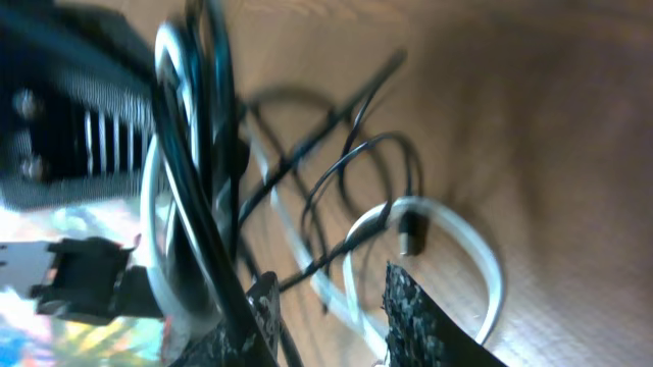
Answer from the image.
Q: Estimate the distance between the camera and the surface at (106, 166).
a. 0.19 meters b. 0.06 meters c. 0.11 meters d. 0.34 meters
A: c
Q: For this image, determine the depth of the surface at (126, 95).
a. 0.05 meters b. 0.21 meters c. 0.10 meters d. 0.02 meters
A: c
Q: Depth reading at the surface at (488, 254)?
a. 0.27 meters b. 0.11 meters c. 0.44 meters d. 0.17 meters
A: d
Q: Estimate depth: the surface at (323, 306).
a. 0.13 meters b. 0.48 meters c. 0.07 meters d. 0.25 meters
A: d
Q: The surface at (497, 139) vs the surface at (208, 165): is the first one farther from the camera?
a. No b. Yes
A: b
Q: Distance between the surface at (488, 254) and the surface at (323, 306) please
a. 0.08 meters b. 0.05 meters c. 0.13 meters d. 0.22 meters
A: c
